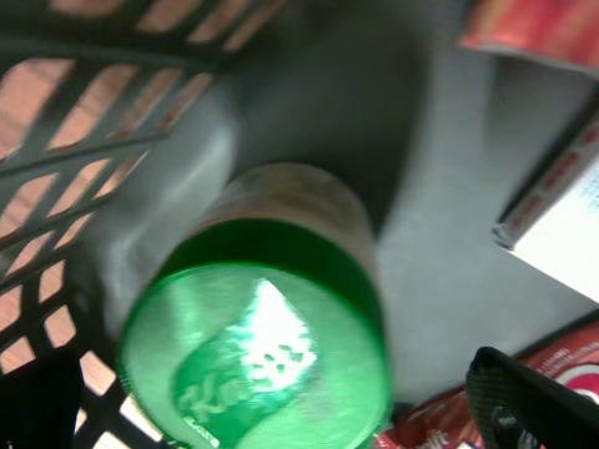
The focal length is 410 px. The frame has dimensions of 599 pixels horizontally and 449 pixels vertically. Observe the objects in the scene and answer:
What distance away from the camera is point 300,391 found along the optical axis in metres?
0.095

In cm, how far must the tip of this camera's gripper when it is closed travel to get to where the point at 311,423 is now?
1.8

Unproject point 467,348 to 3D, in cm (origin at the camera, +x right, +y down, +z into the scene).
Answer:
(7.4, 5.5, 18.4)

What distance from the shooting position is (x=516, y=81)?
14.1 cm

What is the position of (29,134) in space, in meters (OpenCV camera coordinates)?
(-0.051, -0.017, 0.073)

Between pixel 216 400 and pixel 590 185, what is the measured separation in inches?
5.02

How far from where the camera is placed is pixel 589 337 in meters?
0.166

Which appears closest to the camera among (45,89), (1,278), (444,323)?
(45,89)

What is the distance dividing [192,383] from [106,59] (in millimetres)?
75

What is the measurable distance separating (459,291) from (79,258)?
0.165m

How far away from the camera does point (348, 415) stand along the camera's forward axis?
9.5 cm

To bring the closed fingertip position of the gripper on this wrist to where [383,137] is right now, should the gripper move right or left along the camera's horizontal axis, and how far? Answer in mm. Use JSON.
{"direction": "right", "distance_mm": 39}

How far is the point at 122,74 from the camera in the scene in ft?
0.274

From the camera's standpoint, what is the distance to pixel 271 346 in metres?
0.091

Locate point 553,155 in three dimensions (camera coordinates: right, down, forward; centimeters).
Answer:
(9.0, -2.5, 15.0)

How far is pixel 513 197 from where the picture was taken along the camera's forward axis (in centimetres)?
15.7

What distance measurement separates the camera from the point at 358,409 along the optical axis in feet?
0.308

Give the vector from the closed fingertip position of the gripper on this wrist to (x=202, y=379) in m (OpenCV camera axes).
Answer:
(-0.016, 0.004, 0.001)

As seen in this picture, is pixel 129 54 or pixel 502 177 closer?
pixel 129 54

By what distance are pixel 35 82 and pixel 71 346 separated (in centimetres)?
15.1

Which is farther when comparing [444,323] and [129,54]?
[444,323]

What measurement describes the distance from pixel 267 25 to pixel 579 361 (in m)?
0.173

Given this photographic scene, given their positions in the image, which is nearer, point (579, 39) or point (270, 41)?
point (579, 39)

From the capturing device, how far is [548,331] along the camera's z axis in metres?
0.175

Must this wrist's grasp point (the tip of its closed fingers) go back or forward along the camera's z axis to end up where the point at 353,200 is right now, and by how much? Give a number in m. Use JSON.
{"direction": "forward", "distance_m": 0.058}

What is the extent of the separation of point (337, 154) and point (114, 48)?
0.098 m

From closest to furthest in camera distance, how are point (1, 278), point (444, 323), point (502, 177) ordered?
point (1, 278) → point (502, 177) → point (444, 323)
